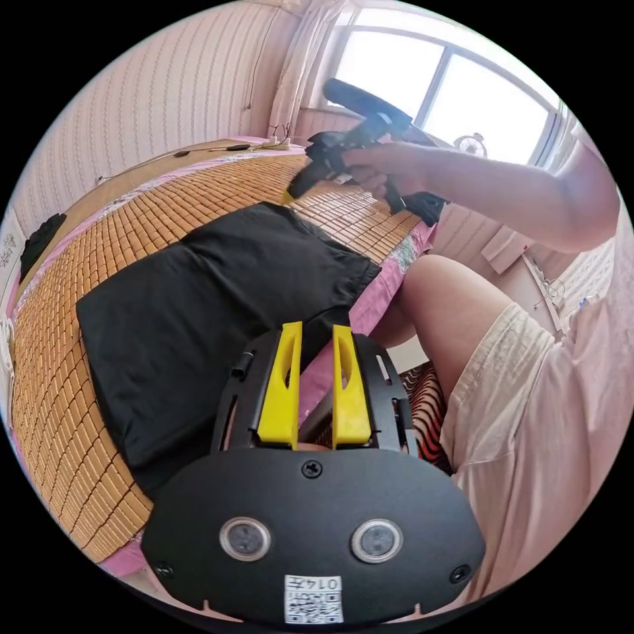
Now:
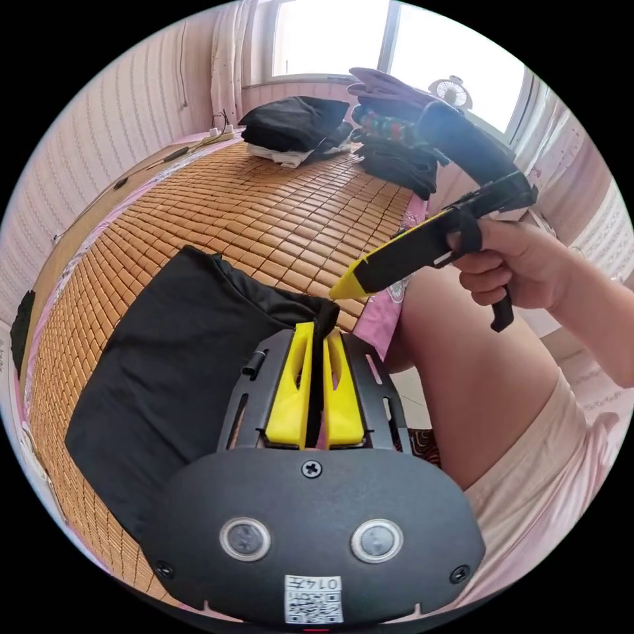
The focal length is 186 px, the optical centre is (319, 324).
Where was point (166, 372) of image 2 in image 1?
[266, 265]
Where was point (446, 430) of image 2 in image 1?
[444, 335]
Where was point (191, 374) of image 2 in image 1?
[288, 270]
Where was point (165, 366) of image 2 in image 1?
[266, 262]
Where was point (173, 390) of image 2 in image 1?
[270, 276]
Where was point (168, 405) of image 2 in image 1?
[264, 283]
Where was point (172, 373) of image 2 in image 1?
[272, 267]
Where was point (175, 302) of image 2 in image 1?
[276, 234]
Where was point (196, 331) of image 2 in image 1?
[293, 250]
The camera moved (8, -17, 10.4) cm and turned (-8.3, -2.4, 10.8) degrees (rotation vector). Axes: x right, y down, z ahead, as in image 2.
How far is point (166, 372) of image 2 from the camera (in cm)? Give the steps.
Match in image 1: (266, 265)
Lens distortion: too large to triangulate
Depth ≈ 16.4 cm
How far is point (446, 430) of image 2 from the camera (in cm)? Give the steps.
Match in image 1: (444, 335)
Lens distortion: too large to triangulate
Depth ≈ 15.0 cm
